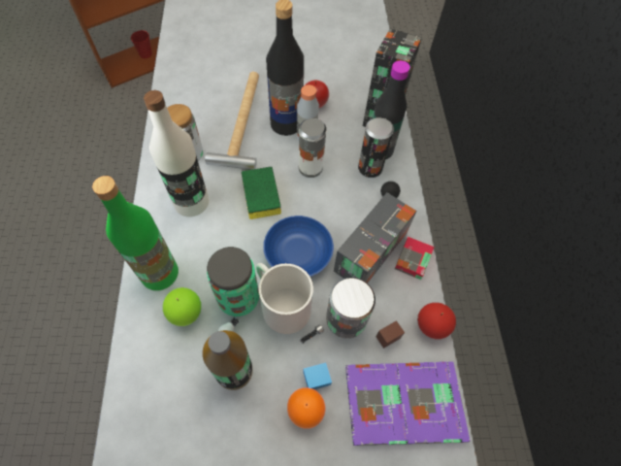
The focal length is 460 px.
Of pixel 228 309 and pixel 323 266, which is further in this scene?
pixel 323 266

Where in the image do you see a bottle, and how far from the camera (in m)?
[228, 359], 0.657 m

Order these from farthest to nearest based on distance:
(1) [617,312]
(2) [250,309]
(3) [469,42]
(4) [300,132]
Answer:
(3) [469,42] > (1) [617,312] > (4) [300,132] > (2) [250,309]

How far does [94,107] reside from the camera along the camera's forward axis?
6.173 ft

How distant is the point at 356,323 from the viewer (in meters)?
0.756

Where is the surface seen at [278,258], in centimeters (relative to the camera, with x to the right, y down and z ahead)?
(-6.2, 5.0, 89.7)

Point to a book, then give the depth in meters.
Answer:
(406,404), 0.770 meters

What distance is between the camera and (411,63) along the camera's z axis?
927mm

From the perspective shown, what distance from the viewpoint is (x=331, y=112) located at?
1091 millimetres

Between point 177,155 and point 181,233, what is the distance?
0.660 feet

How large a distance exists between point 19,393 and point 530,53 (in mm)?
1734

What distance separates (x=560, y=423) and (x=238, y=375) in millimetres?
888

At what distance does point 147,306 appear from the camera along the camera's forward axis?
0.847 meters

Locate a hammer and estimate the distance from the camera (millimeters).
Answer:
(238, 133), 1021 millimeters

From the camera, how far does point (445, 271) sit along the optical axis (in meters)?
1.568

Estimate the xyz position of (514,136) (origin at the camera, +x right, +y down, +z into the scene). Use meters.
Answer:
(0.569, -0.270, 1.347)

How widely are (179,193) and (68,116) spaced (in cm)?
131.3

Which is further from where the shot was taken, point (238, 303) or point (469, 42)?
point (469, 42)

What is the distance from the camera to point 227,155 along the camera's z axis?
3.244 ft

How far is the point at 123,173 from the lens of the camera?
1723 millimetres
